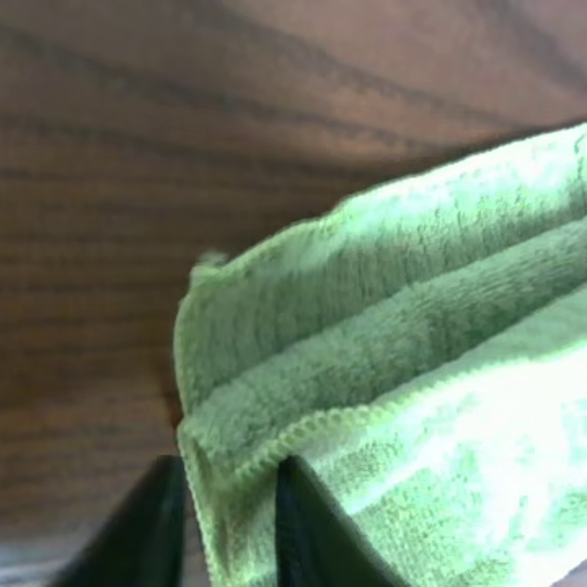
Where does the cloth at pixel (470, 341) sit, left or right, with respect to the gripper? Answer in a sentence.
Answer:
It's right for the cloth.
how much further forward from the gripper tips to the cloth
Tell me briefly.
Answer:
Looks like 5.7cm.
